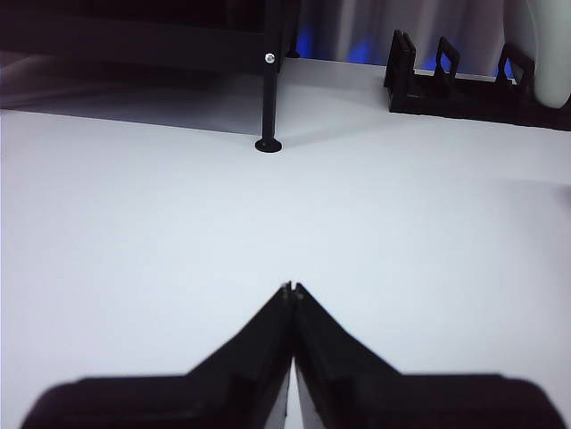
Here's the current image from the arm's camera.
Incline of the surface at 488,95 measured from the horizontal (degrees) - 0°
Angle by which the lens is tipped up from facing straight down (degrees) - 54°
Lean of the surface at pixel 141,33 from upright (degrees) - 1°
